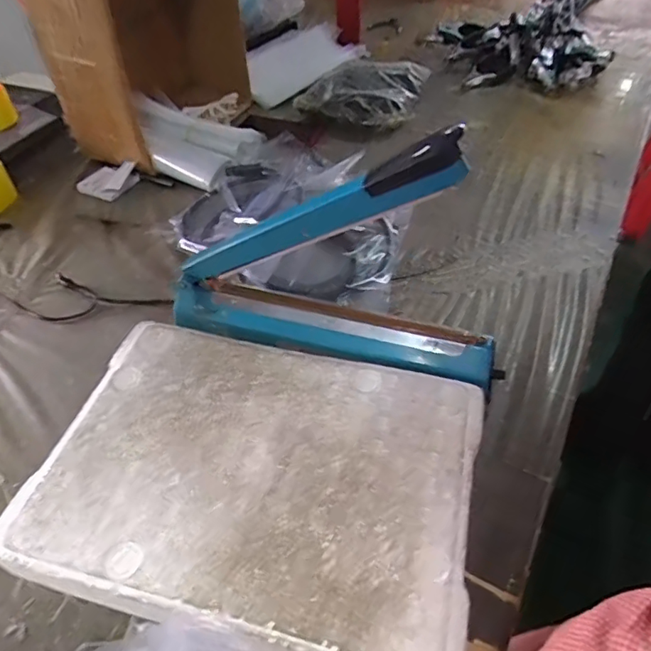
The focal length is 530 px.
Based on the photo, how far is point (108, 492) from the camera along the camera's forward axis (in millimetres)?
482

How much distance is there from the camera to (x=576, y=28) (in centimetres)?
132.9

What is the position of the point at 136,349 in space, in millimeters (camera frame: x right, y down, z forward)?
(-215, 27, 599)

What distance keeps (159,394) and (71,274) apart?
0.325m

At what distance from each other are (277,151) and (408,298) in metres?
0.414

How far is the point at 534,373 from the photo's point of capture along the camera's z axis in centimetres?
65.2

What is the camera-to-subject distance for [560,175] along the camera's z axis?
3.261 ft

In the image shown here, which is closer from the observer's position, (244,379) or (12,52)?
(244,379)

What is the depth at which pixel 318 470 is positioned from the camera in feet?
1.631

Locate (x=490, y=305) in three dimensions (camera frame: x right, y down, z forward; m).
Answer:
(0.233, -0.029, 0.741)

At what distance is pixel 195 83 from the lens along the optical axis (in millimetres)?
1174

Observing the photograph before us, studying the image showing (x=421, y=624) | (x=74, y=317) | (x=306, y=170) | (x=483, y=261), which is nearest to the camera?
(x=421, y=624)

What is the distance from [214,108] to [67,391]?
711 millimetres

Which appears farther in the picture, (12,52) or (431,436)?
(12,52)

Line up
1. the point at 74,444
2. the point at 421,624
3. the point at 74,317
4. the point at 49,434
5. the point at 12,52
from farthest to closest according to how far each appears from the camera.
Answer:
the point at 12,52, the point at 74,317, the point at 49,434, the point at 74,444, the point at 421,624

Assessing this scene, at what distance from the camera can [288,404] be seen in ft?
1.790

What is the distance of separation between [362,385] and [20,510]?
0.339m

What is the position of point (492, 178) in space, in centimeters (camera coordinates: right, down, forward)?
(32.0, -28.0, 100.6)

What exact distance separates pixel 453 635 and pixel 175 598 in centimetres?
21.9

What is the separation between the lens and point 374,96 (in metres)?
1.100

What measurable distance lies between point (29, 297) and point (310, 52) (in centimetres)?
94.0

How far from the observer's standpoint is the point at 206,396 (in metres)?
0.558

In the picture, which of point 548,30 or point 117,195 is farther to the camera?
point 548,30
